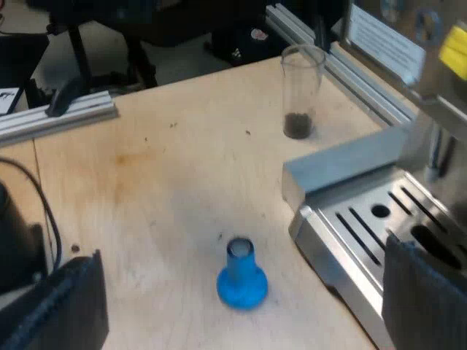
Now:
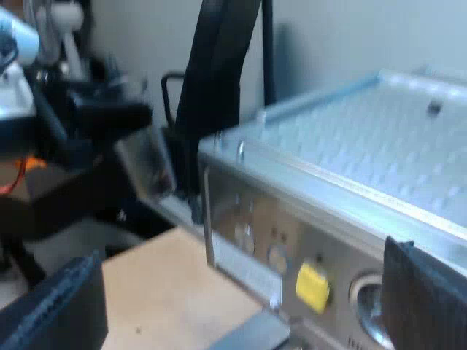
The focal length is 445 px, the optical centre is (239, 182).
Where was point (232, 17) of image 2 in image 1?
out of view
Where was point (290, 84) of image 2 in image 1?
out of view
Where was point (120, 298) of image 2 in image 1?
[235, 104]
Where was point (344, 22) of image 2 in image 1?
out of view
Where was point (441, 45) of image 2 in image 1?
out of view
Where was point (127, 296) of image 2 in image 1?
[242, 104]
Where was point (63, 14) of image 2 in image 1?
out of view
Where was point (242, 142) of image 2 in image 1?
out of view
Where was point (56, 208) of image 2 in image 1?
[182, 19]
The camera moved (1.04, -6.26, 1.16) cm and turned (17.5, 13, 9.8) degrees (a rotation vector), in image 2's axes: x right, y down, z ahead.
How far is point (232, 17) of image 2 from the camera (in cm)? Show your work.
In image 1: out of view, so can't triangulate
Estimated depth ≈ 116.4 cm
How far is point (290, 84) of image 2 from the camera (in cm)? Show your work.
In image 1: out of view, so can't triangulate
Estimated depth ≈ 155.4 cm
